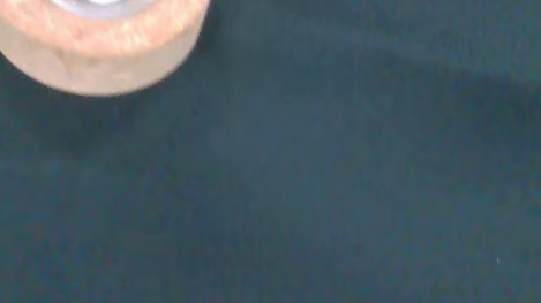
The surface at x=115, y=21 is 3.1 centimetres above the work surface.
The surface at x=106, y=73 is 1.8 centimetres above the work surface.
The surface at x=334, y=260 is 0.0 centimetres above the work surface.
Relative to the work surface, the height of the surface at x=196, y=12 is 3.0 centimetres.
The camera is 22.8 centimetres above the work surface.
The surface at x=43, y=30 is 3.1 centimetres above the work surface.
